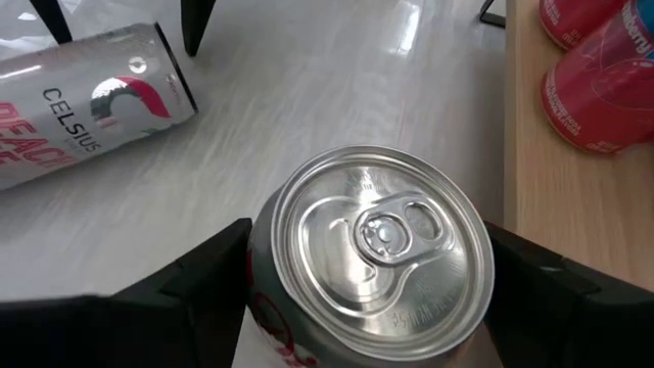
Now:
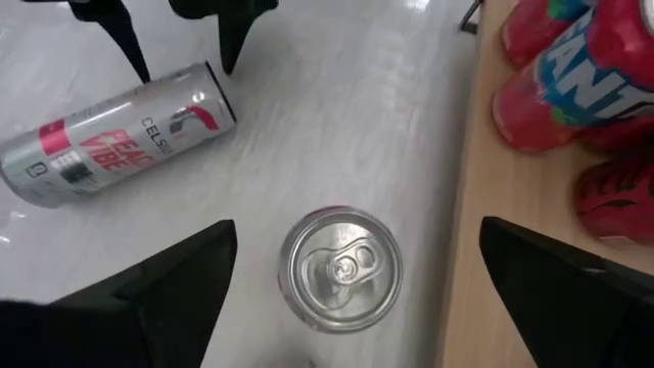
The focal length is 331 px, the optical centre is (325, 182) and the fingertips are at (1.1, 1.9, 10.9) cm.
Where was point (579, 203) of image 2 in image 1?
out of view
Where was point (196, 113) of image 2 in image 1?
[133, 88]
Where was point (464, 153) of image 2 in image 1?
[508, 154]
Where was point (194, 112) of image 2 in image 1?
[130, 87]
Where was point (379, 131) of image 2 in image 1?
[387, 134]
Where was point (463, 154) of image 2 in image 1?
[507, 155]
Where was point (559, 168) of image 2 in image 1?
[637, 175]
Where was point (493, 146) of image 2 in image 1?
[548, 143]
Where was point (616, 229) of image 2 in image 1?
out of view
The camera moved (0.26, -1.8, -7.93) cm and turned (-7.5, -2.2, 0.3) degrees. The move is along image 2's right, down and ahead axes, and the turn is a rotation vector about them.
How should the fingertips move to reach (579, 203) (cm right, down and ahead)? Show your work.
Match in image 1: out of view, so can't triangulate
Depth ≈ 24.8 cm
Right of the camera ≈ 19.4 cm
Down from the camera ≈ 1.6 cm
From the fingertips = (right, down, depth) − fingertips = (19.4, 1.6, 24.8) − (1.1, 1.9, 10.9) = (18.3, -0.3, 13.9) cm
Between the fingers? no
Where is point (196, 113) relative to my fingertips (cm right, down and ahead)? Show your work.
Match in image 1: (133, 88)
Lens distortion: small
With the camera's turn undone = (133, 88) rotated by (7.5, 2.2, -0.3) degrees = (141, 43)
Shift in y = 43 − 113 = -70 px
Pixels from centre = 43 − 182 = -139 px
Depth = (focal length × move down − pixels from centre × move ahead) / shift = (331 × (-1.8) − (-139) × (-7.93)) / (-70) = (-595.8 − 1102.27) / (-70) = -1698.07 / (-70) = 24.3 cm
Right of the camera = (x − centre x) × depth / focal length = (196 − 325) × 24.3 / 331 = -9.5 cm
Down from the camera = (y − centre y) × depth / focal length = (113 − 182) × 24.3 / 331 = -5.1 cm
From the fingertips = (right, down, depth) − fingertips = (-9.5, -5.1, 24.3) − (1.1, 1.9, 10.9) = (-10.6, -7.0, 13.4) cm
Between the fingers? no
